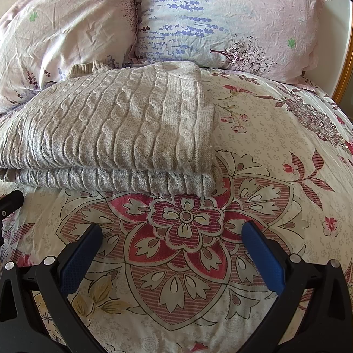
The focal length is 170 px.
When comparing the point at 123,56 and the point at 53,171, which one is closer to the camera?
the point at 53,171

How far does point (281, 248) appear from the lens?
2.80 inches

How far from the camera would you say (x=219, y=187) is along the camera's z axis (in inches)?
5.32

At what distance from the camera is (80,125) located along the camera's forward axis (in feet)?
0.351

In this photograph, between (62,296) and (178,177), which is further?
(178,177)

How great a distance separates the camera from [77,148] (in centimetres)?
9.8

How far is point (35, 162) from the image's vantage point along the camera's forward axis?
0.342ft

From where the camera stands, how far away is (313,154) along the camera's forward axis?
15.7cm

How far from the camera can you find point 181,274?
0.313 ft

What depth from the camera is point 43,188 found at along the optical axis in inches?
5.04

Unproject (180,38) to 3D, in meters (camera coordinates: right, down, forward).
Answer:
(0.009, -0.255, 0.231)

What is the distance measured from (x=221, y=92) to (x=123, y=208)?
0.217 m

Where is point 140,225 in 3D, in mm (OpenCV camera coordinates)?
(-26, 35, 115)

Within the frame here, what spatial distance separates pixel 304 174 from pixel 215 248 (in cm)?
12.5

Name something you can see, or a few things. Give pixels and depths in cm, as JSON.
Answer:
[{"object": "bedspread", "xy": [294, 162], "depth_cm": 14.9}]

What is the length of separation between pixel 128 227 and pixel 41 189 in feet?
0.340

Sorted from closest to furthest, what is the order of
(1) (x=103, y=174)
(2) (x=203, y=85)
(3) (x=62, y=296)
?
(3) (x=62, y=296), (1) (x=103, y=174), (2) (x=203, y=85)

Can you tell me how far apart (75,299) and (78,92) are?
0.598 ft
